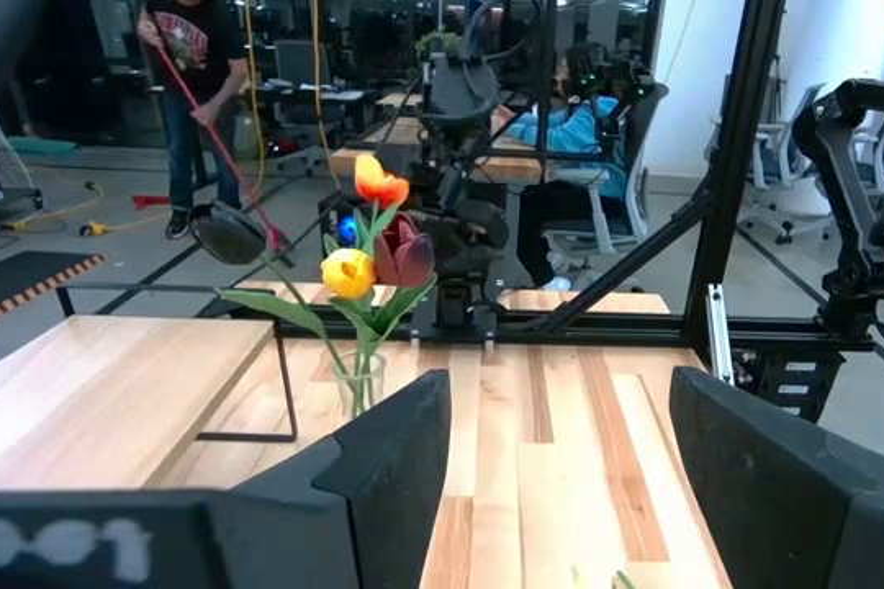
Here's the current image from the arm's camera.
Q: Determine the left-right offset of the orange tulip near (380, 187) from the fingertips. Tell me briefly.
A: 131 millimeters to the left or so.
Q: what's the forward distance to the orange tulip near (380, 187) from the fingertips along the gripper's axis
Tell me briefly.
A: Estimated 372 millimeters.
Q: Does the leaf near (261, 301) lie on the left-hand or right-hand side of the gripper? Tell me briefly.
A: Going by the photo, left.
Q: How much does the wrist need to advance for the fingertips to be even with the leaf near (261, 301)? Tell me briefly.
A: 245 millimeters.
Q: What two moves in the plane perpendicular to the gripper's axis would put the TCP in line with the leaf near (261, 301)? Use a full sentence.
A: The gripper should go 188 millimeters to the left and 71 millimeters down.
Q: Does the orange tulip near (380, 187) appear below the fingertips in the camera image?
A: No.
